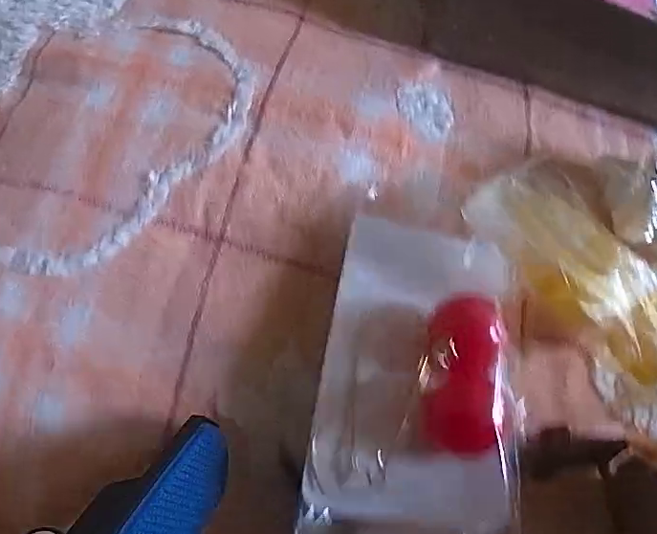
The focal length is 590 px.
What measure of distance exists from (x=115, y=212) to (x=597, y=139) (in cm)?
14.3

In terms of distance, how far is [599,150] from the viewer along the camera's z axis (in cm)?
16.7

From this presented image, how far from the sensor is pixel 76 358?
0.13 meters

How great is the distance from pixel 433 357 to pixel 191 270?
0.198 ft

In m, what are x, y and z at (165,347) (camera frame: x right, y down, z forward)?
(-0.038, 0.018, 0.130)

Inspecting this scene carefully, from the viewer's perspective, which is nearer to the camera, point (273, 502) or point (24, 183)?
point (273, 502)

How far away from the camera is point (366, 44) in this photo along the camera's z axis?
17.3cm

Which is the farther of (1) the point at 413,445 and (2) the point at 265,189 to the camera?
(2) the point at 265,189

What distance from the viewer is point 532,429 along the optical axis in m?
0.13

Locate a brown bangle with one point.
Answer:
(646, 496)

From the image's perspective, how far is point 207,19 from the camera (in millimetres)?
171

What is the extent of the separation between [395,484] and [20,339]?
93 millimetres

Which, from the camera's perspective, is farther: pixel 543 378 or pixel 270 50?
pixel 270 50

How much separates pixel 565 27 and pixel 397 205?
2.93 inches

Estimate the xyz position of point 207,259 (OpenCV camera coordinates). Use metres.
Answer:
(-0.029, -0.002, 0.139)

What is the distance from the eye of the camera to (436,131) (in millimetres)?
161

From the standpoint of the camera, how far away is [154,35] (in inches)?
6.53

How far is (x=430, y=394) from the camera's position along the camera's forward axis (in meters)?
0.11
